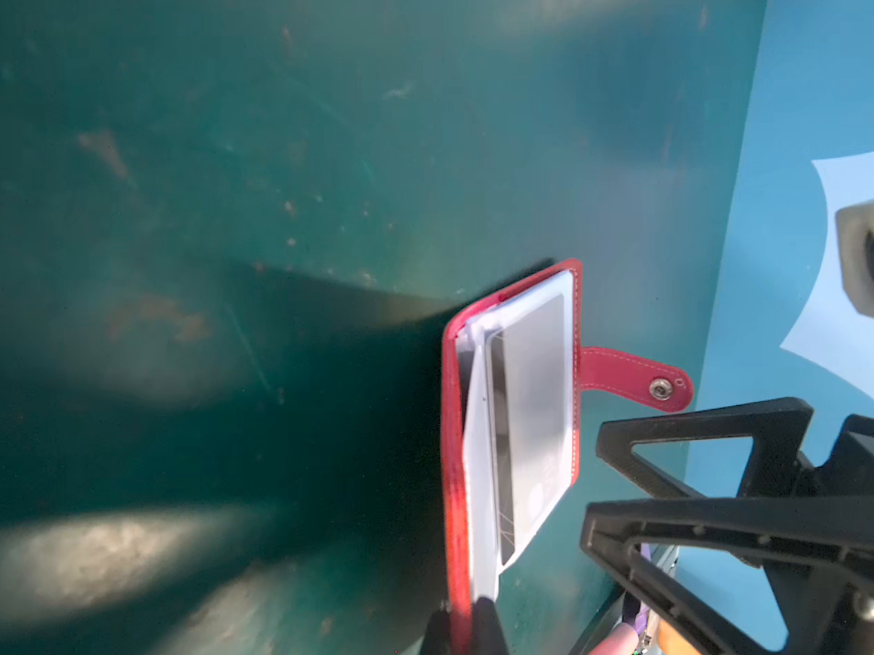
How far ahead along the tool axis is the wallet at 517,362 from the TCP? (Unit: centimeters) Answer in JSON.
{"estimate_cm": 6.9}
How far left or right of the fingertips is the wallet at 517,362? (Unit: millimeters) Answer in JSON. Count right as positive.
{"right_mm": 19}
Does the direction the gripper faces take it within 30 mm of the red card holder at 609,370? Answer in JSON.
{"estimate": false}
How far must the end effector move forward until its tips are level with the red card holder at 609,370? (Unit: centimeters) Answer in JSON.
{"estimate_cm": 10.5}
